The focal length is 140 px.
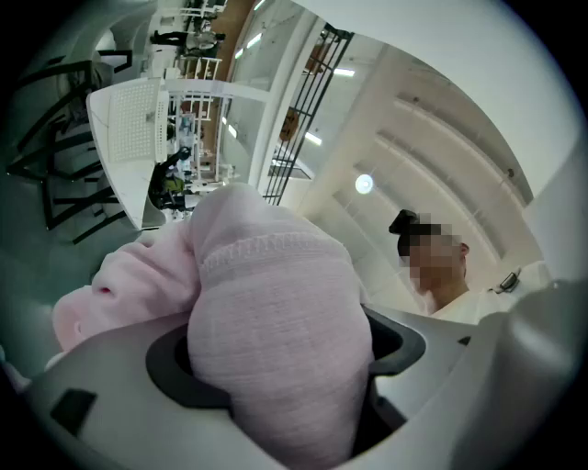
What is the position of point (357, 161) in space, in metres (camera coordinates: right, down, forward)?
(2.582, -2.941, 4.859)

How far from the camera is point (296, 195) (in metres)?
5.60

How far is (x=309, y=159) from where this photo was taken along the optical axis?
5537 mm

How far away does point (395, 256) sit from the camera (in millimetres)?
4266

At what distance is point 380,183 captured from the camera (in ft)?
14.20

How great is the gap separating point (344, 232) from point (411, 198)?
299.0 cm

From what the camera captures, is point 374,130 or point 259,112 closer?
point 259,112

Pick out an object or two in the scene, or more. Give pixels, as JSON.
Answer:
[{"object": "pink knit", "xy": [276, 303]}]

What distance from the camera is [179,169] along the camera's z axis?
2.30 metres

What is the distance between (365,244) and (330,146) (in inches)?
155.38

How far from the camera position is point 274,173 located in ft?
13.34

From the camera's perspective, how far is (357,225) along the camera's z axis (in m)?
5.32

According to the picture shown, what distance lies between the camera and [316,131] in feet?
16.41

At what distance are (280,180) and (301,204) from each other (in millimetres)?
1990

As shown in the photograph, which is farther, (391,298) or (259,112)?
(391,298)

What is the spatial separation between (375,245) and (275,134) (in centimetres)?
495.9

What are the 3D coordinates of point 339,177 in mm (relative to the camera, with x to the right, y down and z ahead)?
(1914, -2361, 5336)

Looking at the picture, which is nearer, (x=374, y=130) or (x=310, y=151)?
(x=374, y=130)
